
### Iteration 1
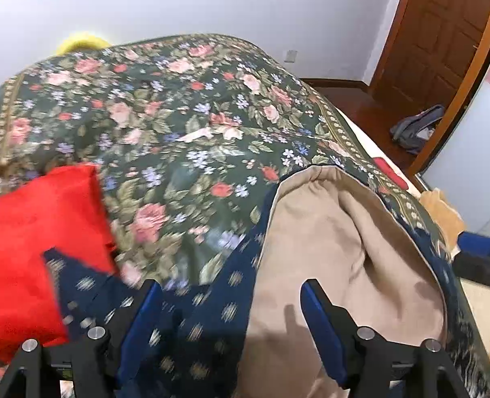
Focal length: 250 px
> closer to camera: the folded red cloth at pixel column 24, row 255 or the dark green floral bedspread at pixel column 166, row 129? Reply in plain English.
Of the folded red cloth at pixel column 24, row 255 and the dark green floral bedspread at pixel column 166, row 129, the one in front from the camera's view is the folded red cloth.
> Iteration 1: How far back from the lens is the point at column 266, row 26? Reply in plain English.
By my estimate, the point at column 266, row 26 is 122.6 centimetres from the camera.

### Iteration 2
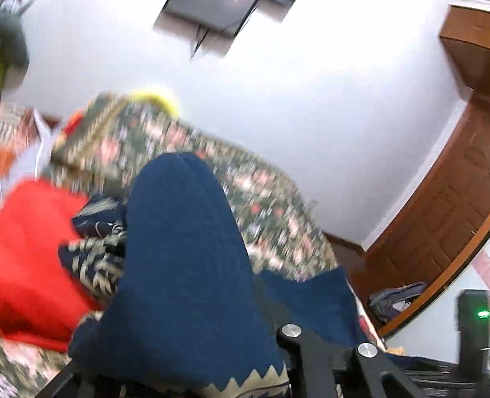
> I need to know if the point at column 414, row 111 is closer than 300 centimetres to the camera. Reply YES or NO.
YES

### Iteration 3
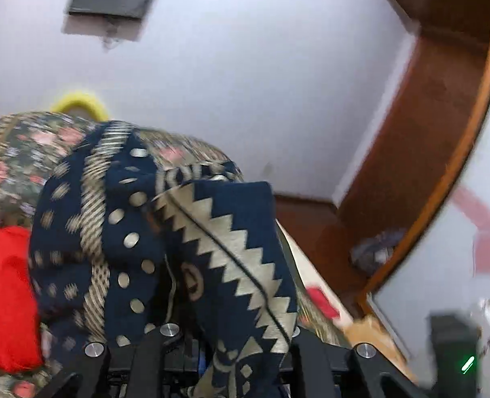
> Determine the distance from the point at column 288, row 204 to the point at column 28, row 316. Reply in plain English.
A string stretched from the point at column 288, row 204 to the point at column 28, row 316 would measure 191.2 centimetres.
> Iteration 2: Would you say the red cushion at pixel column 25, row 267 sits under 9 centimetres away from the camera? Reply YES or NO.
NO
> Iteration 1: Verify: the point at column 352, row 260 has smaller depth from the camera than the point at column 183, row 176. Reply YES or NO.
YES
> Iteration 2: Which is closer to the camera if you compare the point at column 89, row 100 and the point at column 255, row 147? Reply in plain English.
From the camera's viewpoint, the closer of the point at column 89, row 100 and the point at column 255, row 147 is the point at column 89, row 100.
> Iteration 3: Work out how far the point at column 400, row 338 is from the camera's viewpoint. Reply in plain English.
The depth of the point at column 400, row 338 is 92.5 centimetres.
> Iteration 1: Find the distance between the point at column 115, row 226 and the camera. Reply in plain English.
Seen from the camera, the point at column 115, row 226 lies at a depth of 27.3 centimetres.
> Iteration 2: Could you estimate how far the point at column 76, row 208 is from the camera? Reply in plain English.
The point at column 76, row 208 lies at roughly 28.0 centimetres from the camera.
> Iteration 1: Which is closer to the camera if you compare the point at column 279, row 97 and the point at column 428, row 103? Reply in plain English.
Of the point at column 428, row 103 and the point at column 279, row 97, the one nearer the lens is the point at column 279, row 97.
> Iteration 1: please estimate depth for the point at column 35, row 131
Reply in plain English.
Relative to the camera, the point at column 35, row 131 sits at a depth of 29.2 centimetres.
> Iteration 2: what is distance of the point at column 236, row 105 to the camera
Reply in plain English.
The point at column 236, row 105 lies at roughly 133.1 centimetres from the camera.
